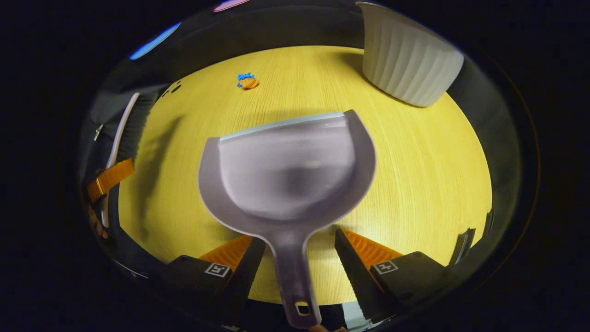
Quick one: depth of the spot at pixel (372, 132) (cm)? about 19 cm
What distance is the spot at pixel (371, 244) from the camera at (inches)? about 4 in
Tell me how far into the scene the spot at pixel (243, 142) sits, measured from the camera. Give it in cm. about 18 cm
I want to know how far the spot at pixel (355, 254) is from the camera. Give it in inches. about 3 in
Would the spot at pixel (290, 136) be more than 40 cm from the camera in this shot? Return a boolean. false
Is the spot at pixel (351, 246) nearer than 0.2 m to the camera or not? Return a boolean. true
